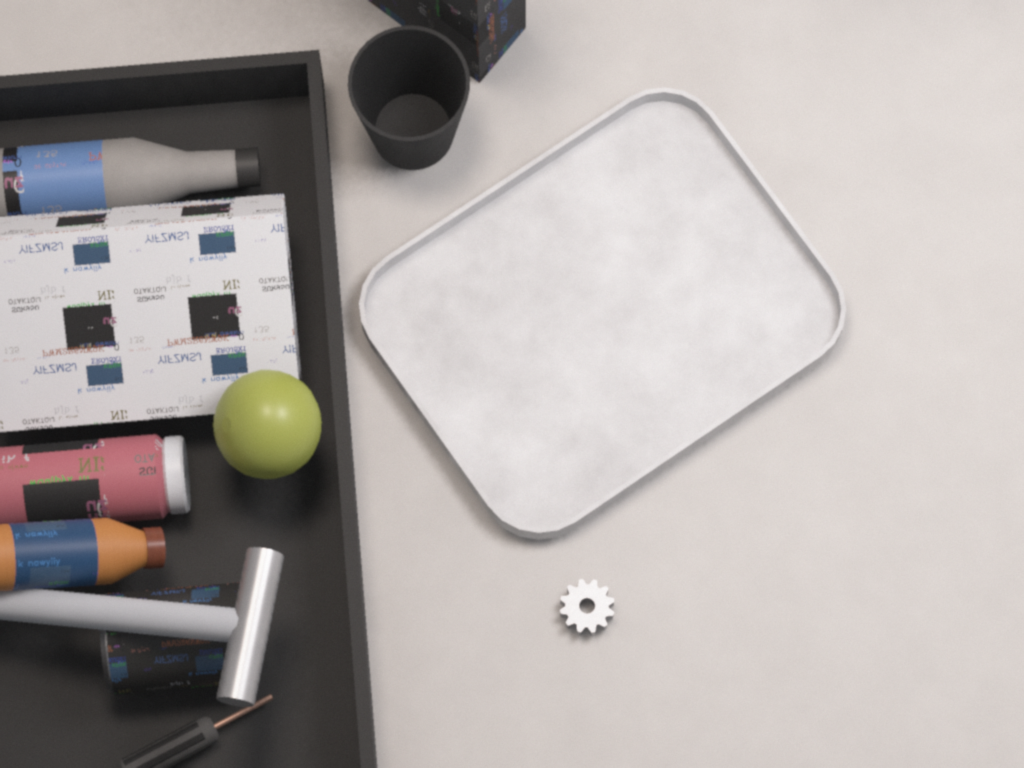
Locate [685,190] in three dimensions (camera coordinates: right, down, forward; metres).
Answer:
(0.133, -0.149, 2.753)

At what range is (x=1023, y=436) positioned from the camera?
2.70m

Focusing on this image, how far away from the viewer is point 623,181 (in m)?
2.75

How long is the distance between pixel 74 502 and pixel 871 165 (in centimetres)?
66.3

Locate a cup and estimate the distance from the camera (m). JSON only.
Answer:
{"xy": [409, 94], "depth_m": 2.773}

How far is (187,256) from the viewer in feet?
8.59

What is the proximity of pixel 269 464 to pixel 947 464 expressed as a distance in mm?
515

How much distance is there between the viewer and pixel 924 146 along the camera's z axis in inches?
108.88

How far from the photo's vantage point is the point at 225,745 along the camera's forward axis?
2639mm

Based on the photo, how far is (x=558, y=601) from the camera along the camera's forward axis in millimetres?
2671

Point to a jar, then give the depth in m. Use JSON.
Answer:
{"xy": [95, 480], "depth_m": 2.629}

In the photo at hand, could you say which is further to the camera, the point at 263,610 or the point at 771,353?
the point at 771,353

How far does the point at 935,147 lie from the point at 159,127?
0.60 meters

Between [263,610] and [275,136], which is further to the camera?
[275,136]

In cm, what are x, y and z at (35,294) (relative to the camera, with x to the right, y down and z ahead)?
(-34.8, -6.5, 262.0)

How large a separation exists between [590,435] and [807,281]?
0.21m

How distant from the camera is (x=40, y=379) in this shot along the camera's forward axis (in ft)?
8.65

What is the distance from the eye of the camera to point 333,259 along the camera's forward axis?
104.85 inches
